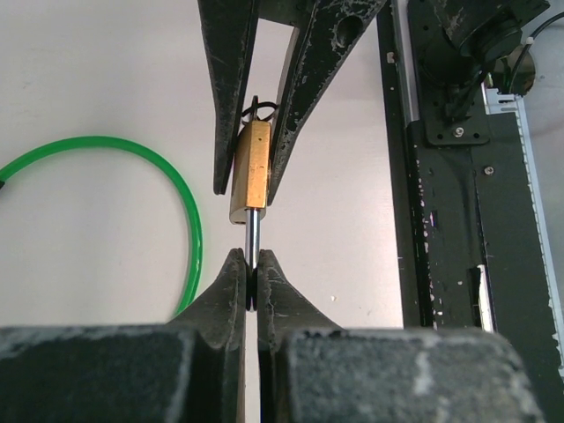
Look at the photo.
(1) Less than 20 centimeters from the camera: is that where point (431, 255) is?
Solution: nope
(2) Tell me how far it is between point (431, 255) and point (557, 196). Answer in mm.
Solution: ~154 millimeters
